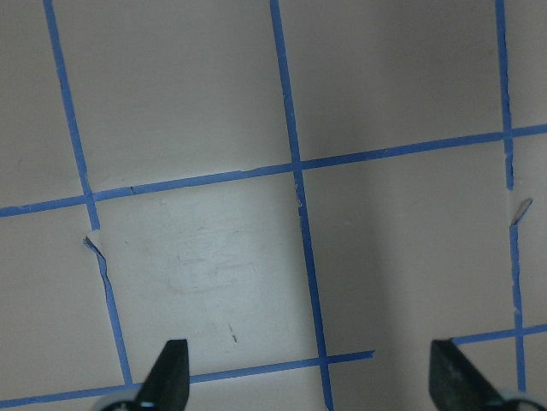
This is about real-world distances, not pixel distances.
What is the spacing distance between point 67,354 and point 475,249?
0.510 meters

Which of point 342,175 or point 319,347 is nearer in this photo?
point 342,175

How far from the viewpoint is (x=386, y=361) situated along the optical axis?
490 mm

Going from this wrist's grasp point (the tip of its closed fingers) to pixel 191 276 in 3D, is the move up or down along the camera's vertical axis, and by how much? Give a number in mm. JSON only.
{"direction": "down", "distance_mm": 25}

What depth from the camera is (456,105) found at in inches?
17.47

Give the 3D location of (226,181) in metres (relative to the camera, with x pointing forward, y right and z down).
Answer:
(0.455, -0.056, -0.030)

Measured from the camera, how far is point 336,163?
45.3 cm

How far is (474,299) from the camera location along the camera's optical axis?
0.479 metres

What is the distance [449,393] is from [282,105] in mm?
362

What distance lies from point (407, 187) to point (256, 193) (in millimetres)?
174

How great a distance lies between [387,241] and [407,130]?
13.0 cm

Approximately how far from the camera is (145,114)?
443 mm

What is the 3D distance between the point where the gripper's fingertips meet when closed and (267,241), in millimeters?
307

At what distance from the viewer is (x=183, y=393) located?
138mm

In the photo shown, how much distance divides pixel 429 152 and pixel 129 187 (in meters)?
0.345

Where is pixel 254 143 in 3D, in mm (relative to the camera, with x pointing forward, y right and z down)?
(449, -24, -72)

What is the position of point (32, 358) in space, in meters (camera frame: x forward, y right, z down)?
(0.486, -0.299, 0.186)

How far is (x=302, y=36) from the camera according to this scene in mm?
432

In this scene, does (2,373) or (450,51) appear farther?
(2,373)

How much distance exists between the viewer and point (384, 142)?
45.0 cm

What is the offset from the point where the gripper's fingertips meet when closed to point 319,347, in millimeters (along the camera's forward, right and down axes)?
(327, 41, 114)

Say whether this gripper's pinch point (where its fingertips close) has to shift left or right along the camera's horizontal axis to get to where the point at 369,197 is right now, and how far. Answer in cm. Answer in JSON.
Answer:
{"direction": "right", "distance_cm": 9.6}

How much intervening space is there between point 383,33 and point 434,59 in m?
0.064

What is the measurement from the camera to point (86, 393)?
49.4cm

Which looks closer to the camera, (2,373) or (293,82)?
(293,82)
